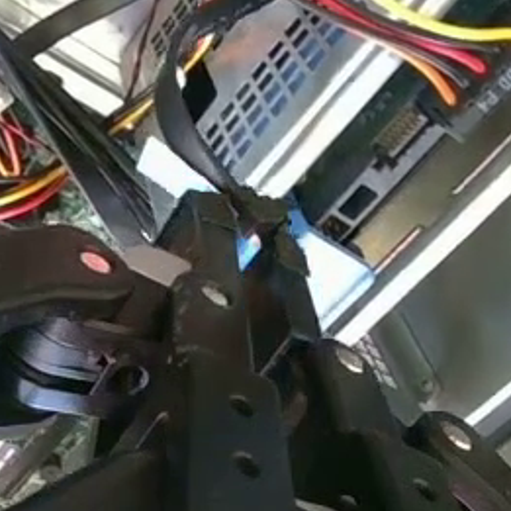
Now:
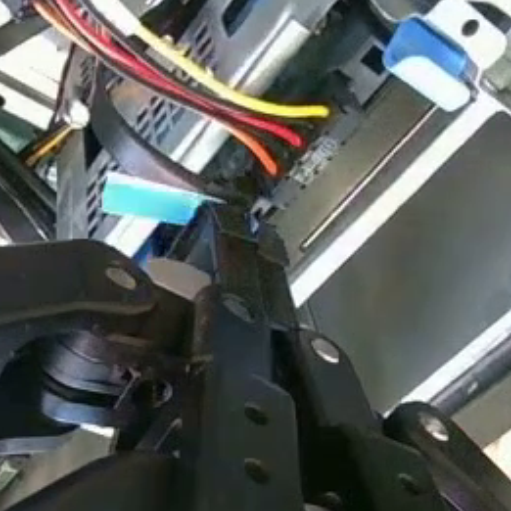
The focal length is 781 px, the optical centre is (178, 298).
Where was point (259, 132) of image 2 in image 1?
[440, 58]
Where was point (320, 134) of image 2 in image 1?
[508, 57]
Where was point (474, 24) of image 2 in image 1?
out of view
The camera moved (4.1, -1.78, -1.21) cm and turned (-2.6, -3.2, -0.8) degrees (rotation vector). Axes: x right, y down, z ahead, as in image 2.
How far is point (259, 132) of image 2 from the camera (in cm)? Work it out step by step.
In image 1: (440, 58)
Lens distortion: small
Corrected for the turn = (440, 58) rotated by (2.6, 3.2, 0.8) degrees = (498, 17)
Parallax in x = 498 - 259 = 239 px
Pixels from centre = 498 - 178 = 320 px
Depth = (focal length · move right - pixels from centre · move ahead) / parallax = (781 · 4.1 - 320 · (-1.21)) / 239 = (3202.1 - (-387.2)) / 239 = 3589.3 / 239 = 15.0 cm
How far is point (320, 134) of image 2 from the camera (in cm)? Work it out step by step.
In image 1: (508, 57)
Lens distortion: small
Corrected for the turn = (508, 57) rotated by (2.6, 3.2, 0.8) degrees = (570, 16)
Parallax in x = 570 - 320 = 250 px
Pixels from centre = 570 - 178 = 392 px
Depth = (focal length · move right - pixels from centre · move ahead) / parallax = (781 · 4.1 - 392 · (-1.21)) / 250 = (3202.1 - (-474.32)) / 250 = 3676.42 / 250 = 14.7 cm
